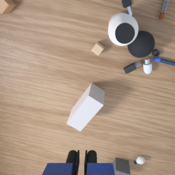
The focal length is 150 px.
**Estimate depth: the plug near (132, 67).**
36.7 cm.

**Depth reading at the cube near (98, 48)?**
35.1 cm.

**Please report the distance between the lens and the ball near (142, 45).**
30.0 cm.

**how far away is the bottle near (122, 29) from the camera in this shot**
23.1 cm.

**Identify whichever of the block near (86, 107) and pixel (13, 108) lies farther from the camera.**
Pixel (13, 108).

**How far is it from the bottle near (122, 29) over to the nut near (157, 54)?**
16.6 cm.

